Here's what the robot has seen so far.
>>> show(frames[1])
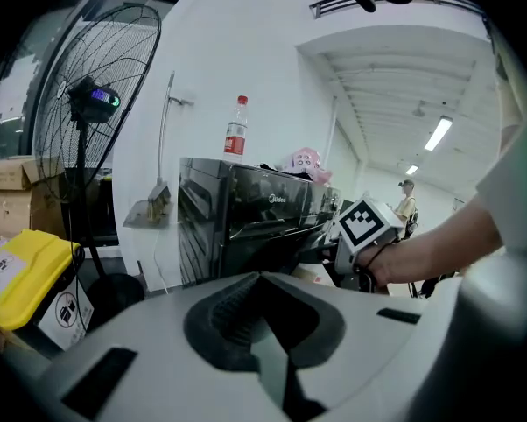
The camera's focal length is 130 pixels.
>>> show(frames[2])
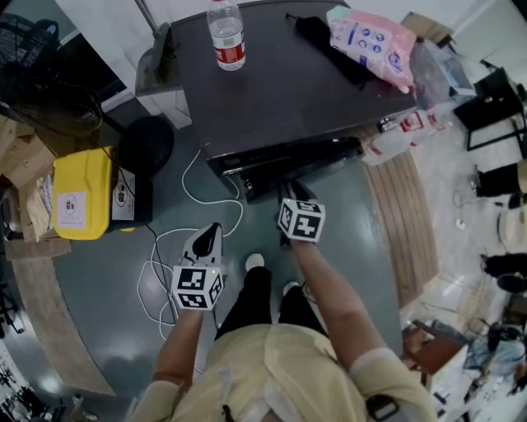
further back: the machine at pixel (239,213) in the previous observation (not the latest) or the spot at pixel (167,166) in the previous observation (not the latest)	The spot at pixel (167,166) in the previous observation (not the latest)
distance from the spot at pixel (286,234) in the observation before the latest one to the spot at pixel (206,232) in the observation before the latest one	188 mm
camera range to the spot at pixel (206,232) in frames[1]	257 mm
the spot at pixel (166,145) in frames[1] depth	609 mm
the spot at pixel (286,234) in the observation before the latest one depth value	322 mm
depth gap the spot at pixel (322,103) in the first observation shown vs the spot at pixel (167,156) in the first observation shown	856 mm
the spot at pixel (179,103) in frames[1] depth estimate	563 mm
